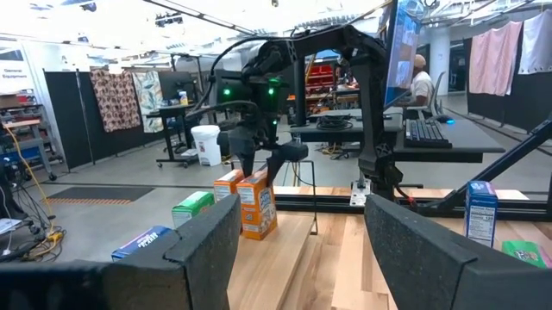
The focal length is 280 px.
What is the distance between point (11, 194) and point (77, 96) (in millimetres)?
2535

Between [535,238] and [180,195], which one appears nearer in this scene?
[535,238]

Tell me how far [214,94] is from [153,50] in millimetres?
5848

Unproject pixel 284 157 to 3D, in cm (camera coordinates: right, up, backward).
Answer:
(1.1, 0.1, -53.5)

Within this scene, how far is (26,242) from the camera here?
243.3 centimetres

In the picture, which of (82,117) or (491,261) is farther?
(82,117)

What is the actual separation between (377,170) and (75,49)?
6.233 metres

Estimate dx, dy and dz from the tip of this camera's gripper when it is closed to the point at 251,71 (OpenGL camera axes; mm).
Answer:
(-59, 173, -391)

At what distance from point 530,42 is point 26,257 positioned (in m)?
6.024

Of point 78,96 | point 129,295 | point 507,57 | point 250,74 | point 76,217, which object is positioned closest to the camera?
point 129,295

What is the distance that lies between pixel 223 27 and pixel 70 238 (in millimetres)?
4203

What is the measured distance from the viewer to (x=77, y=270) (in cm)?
3.5

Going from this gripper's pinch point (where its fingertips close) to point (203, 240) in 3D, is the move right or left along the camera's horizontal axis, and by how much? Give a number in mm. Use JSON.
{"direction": "left", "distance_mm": 28}

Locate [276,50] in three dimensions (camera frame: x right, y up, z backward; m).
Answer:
(-0.004, 0.191, -0.495)

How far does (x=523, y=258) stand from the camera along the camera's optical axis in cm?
32.5

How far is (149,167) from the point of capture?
4.595m

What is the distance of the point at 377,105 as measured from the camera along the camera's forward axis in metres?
0.640

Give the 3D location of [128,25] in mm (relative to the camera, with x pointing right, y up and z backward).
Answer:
(-2892, 2562, -5355)

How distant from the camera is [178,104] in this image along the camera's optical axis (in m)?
4.379

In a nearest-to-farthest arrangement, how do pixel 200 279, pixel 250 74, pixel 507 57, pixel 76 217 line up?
pixel 200 279 → pixel 250 74 → pixel 76 217 → pixel 507 57

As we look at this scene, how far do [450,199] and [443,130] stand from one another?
2.325 feet

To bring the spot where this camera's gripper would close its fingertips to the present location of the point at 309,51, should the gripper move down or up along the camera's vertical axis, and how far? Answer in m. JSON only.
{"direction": "up", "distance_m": 0.227}

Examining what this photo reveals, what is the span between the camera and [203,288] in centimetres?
6.9

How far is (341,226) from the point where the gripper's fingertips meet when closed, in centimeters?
59.9

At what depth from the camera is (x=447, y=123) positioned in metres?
1.376

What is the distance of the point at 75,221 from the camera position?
2.882 meters

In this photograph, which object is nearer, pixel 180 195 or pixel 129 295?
pixel 129 295
